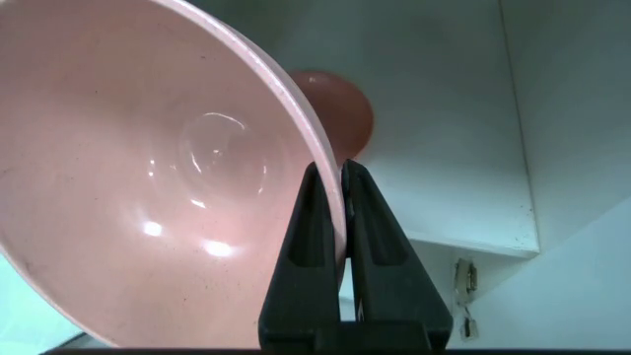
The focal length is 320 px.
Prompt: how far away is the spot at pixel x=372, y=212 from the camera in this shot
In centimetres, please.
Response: ~9.3 centimetres

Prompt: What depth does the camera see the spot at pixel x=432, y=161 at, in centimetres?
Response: ~32.5 centimetres

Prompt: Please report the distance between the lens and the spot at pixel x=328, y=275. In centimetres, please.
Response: ~7.4 centimetres

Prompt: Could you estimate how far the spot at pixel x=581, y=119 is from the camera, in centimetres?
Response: ~23.7 centimetres

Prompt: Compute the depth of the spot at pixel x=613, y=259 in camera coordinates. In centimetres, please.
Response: ~19.3 centimetres

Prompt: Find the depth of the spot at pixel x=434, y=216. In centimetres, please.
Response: ~29.7 centimetres

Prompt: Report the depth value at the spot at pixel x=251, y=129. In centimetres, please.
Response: ~14.2 centimetres

